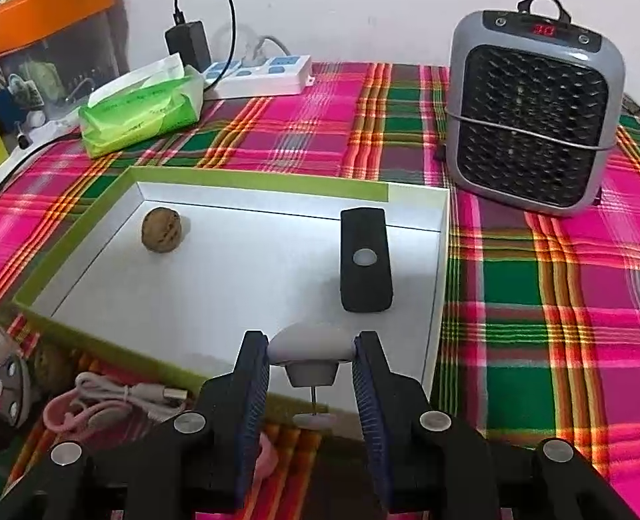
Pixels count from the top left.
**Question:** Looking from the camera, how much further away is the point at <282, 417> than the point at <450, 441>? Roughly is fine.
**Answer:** ~10 centimetres

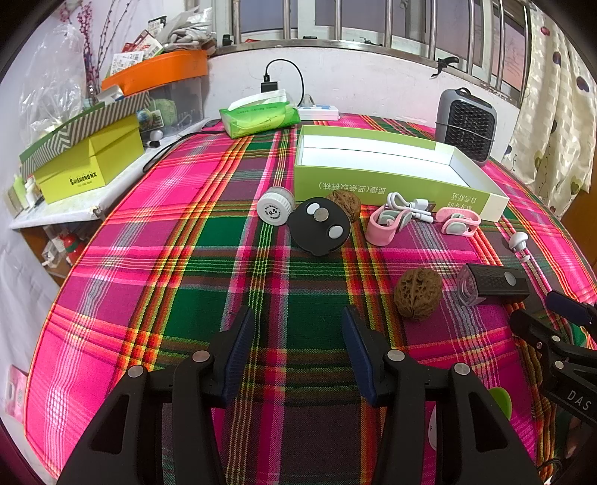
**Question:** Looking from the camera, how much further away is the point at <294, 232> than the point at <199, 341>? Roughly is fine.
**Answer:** ~5 centimetres

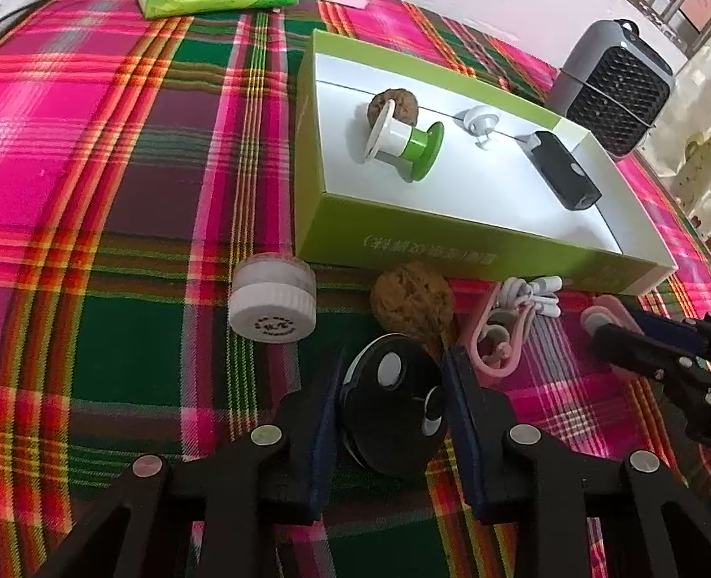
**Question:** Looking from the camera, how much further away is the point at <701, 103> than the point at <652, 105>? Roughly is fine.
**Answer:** ~25 centimetres

